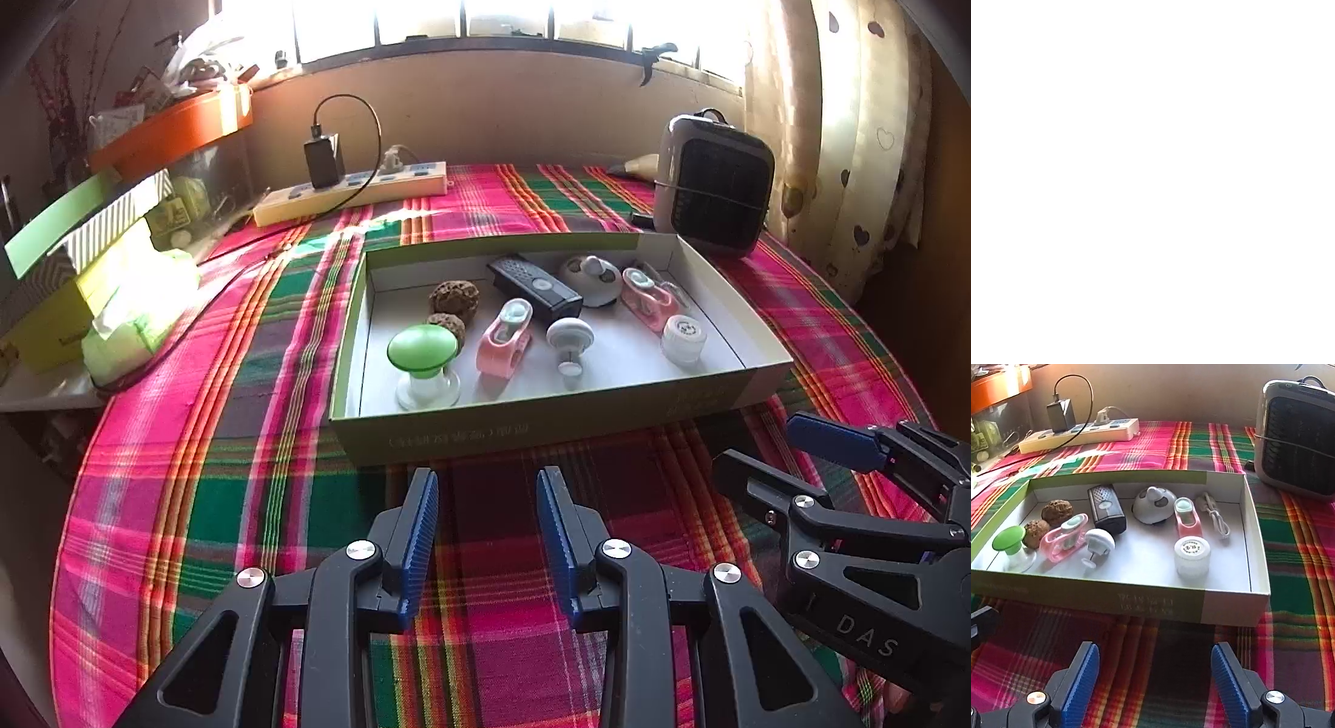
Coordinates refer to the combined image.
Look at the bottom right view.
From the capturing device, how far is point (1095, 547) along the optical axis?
0.198m

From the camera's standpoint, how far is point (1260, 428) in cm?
25.0

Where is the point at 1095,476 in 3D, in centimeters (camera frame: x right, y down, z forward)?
(-6.0, -7.4, 26.2)

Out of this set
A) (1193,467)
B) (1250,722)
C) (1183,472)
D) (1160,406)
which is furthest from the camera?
(1160,406)

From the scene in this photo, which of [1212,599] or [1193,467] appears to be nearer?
[1212,599]

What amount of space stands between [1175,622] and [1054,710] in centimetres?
10.7

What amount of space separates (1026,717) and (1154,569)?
5.82 inches

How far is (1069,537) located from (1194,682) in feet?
0.489

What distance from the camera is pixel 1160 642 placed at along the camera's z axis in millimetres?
152

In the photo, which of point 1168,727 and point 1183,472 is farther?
point 1183,472

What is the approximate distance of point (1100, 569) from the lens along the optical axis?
0.202 m

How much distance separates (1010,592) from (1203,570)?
14.7 cm

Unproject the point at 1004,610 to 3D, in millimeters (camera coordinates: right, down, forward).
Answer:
(-122, 49, 179)

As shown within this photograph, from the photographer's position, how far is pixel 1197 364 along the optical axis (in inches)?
18.79

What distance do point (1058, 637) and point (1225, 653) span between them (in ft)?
0.375

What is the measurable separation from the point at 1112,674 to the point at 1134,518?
0.490ft

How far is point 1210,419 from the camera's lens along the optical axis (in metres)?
0.555

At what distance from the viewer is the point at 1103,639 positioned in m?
0.156

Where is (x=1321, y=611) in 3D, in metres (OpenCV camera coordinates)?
(0.125, 0.044, 0.155)

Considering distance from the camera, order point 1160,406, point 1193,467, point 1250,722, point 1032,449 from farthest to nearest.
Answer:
1. point 1160,406
2. point 1032,449
3. point 1193,467
4. point 1250,722

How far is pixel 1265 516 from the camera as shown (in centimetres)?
24.2

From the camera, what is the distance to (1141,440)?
436 millimetres

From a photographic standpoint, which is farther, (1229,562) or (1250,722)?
(1229,562)
